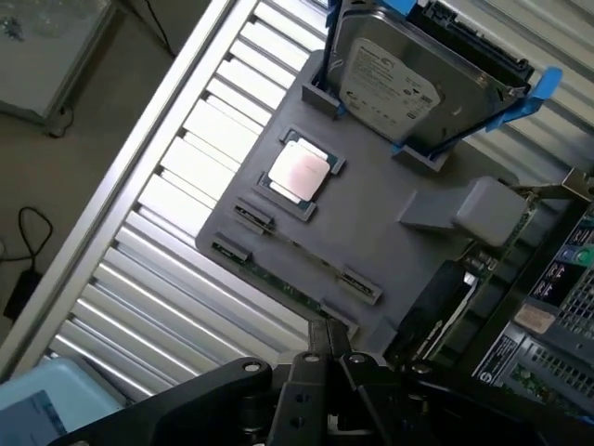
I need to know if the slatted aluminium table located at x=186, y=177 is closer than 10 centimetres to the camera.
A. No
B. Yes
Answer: A.
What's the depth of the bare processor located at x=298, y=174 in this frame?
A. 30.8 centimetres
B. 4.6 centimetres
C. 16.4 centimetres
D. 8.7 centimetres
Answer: A.
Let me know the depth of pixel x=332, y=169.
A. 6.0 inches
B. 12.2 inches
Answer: B.
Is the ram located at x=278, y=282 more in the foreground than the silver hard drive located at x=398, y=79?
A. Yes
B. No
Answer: B.
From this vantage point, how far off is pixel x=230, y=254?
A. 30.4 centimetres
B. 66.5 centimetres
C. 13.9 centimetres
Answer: A.
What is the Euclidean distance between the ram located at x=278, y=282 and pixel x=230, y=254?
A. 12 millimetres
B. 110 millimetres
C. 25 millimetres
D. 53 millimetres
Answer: D.
